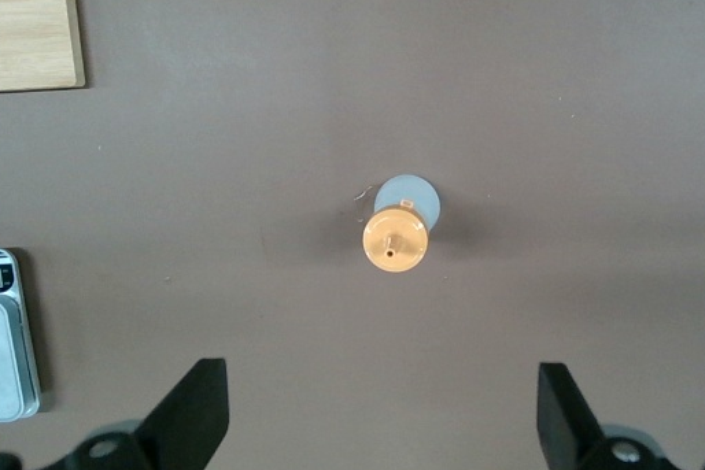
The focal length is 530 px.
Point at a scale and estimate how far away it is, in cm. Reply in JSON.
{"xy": [8, 369], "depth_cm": 59.0}
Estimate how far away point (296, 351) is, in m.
0.615
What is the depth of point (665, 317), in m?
0.595
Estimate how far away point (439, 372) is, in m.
0.613
